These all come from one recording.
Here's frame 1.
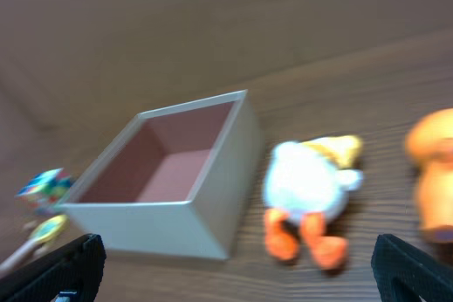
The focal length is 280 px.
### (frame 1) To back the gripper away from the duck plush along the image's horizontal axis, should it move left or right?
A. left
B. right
A

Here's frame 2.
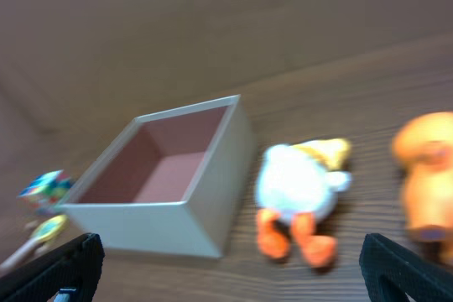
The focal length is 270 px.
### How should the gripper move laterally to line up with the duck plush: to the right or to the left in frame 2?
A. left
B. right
B

